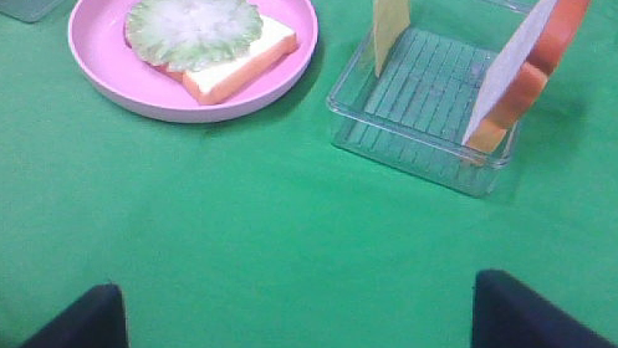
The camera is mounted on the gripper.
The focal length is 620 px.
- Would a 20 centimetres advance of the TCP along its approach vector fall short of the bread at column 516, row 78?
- Yes
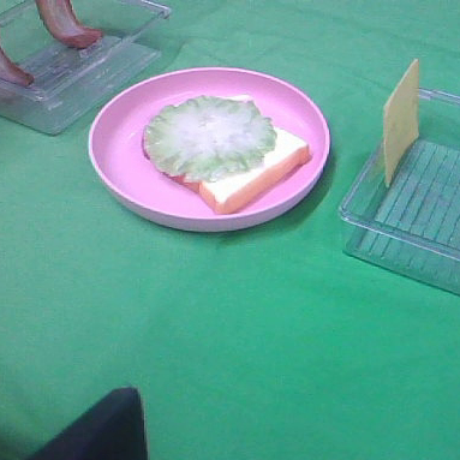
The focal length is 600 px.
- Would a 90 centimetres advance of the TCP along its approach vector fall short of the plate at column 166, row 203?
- No
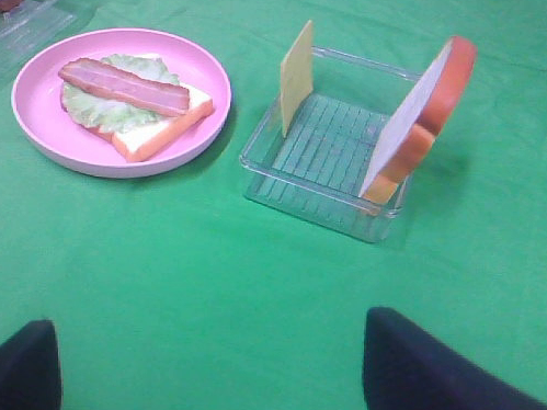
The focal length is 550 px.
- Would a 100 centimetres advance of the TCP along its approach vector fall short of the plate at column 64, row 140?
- No
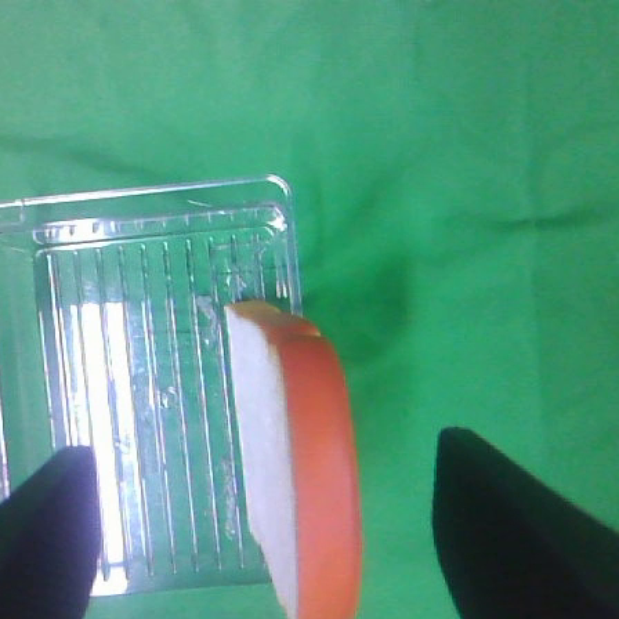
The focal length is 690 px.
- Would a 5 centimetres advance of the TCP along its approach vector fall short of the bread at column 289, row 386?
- Yes
